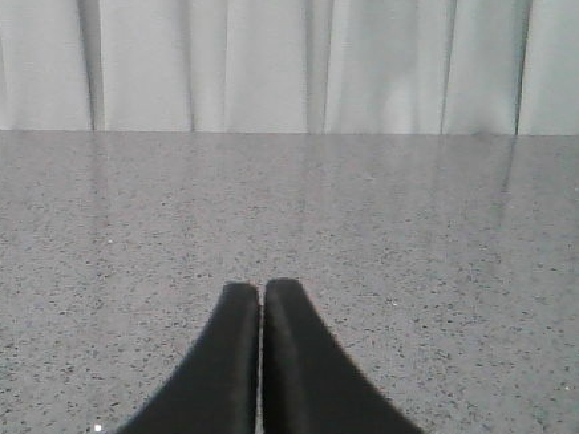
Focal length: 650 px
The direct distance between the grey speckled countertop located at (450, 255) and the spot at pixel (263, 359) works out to 394 millimeters.
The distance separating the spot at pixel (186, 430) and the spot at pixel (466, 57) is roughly 747 millimeters.
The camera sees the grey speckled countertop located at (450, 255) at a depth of 475 millimeters.
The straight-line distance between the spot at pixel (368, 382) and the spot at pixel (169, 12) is 690 millimeters.
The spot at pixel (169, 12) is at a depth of 712 millimeters.
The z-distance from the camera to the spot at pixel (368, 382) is 86 millimeters.
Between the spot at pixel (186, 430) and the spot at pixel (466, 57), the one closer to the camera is the spot at pixel (186, 430).
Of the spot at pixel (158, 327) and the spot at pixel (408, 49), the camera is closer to the spot at pixel (158, 327).
